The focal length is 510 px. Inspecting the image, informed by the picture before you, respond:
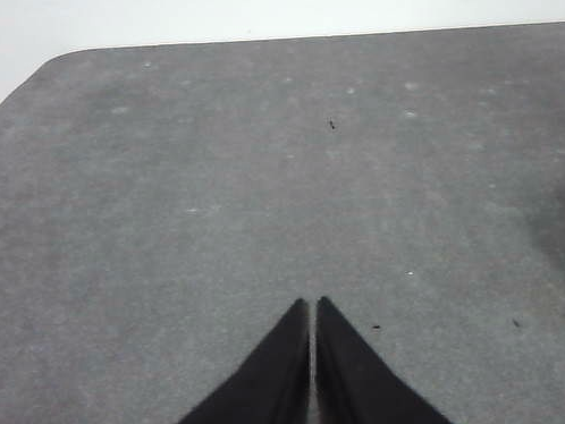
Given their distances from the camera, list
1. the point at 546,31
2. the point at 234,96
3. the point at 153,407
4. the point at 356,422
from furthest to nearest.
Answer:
the point at 546,31, the point at 234,96, the point at 153,407, the point at 356,422

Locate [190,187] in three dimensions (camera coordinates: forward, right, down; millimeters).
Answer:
(396, -70, -19)

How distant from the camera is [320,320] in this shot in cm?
10.9

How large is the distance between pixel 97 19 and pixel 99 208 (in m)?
0.393

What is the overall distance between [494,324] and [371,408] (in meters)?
0.216

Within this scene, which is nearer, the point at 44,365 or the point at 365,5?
the point at 44,365

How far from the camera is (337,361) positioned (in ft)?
0.298

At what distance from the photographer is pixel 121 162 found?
17.14 inches

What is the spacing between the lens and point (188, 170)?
1.370 feet

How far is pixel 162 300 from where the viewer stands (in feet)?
0.984

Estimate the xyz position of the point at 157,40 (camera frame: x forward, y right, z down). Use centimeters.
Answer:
(68.5, -16.5, -22.8)

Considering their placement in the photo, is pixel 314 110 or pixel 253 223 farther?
pixel 314 110

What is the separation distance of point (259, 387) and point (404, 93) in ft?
1.567

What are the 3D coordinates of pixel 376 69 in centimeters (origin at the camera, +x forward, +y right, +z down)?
(57.8, 10.7, -16.3)

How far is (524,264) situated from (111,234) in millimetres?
264

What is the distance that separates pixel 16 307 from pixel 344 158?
251 millimetres

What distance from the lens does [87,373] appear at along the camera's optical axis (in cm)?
26.4

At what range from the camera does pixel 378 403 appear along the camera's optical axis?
78 millimetres

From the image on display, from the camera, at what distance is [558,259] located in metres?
0.303

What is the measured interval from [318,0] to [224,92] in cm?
21.2

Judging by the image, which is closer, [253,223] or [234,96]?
[253,223]

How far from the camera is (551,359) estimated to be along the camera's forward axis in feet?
0.809

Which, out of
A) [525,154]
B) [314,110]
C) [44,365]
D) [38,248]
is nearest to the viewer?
[44,365]
